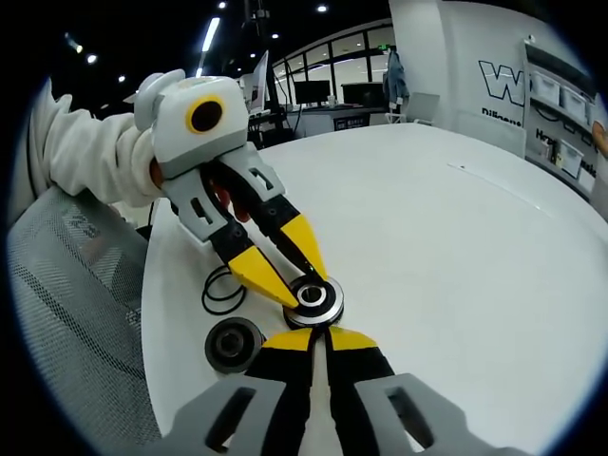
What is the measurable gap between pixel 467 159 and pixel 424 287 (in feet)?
1.531

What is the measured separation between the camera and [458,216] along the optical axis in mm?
205

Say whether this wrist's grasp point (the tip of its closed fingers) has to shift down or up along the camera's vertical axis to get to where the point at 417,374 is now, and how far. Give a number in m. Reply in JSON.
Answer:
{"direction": "down", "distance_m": 0.024}

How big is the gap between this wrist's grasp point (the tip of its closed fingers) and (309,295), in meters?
0.022

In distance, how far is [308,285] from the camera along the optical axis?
0.133 meters

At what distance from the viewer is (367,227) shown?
0.680 ft

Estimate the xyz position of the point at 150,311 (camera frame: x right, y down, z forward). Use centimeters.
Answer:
(-16.4, 7.8, 14.0)

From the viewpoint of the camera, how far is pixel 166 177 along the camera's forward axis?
0.347 ft

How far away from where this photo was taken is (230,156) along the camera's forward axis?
135mm

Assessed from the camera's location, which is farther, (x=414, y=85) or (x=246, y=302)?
(x=414, y=85)

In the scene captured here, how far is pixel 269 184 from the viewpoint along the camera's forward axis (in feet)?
0.475

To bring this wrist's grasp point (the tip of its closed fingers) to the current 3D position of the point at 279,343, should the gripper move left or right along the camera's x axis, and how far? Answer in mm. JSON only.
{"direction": "left", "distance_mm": 20}

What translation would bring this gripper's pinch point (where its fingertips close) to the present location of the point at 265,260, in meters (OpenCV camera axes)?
(-0.034, -0.045, -0.006)

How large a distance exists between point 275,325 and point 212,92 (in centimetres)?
15.7

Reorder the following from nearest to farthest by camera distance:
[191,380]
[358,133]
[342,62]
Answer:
[191,380] → [358,133] → [342,62]

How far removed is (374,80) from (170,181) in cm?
388.2

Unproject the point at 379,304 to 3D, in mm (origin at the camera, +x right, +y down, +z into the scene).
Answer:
(47, 52, 135)

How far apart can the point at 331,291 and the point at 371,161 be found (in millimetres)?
325

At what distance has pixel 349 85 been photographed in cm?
270.9

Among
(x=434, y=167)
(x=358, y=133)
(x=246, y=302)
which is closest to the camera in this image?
(x=246, y=302)

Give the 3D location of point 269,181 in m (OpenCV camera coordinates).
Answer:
(-0.033, -0.038, 0.144)

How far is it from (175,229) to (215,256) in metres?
0.127

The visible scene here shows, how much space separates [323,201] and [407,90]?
2.458 metres

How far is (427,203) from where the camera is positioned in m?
0.232

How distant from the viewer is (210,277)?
173mm

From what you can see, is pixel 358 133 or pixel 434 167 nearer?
pixel 434 167

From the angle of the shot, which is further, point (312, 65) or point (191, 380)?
point (312, 65)
